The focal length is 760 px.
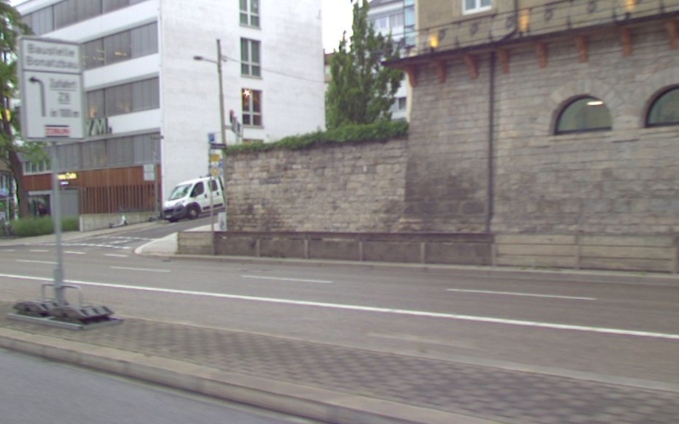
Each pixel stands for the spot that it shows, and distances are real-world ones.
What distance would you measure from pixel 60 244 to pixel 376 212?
588 inches

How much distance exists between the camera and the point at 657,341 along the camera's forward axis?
7912 mm

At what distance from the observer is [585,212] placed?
20500mm

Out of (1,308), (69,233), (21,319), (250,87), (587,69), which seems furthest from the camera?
(250,87)

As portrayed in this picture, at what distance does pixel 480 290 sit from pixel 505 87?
10201mm

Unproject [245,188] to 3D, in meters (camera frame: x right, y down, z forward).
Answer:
(-3.70, -0.88, 30.48)

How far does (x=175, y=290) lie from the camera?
45.9 feet

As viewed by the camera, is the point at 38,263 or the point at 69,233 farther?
the point at 69,233

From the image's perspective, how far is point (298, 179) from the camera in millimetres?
28427

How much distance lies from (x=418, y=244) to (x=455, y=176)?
4340mm

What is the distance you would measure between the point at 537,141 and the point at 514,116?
3.55 ft

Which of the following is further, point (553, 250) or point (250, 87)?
point (250, 87)

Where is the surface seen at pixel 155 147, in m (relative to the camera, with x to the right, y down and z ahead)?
(-10.37, -3.56, 43.48)

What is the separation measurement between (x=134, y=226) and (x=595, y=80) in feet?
87.2

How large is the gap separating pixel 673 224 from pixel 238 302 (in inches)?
476

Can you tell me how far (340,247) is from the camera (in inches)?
854

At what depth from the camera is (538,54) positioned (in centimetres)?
2159

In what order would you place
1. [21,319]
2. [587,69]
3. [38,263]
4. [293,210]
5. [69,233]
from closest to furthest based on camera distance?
1. [21,319]
2. [587,69]
3. [38,263]
4. [293,210]
5. [69,233]

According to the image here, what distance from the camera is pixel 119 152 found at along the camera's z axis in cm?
5012

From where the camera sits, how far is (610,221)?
787 inches

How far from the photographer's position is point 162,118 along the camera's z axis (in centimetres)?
4662

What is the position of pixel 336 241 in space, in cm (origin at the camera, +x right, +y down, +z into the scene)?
(-6, 84, 2179)

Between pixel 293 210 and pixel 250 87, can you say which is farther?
pixel 250 87
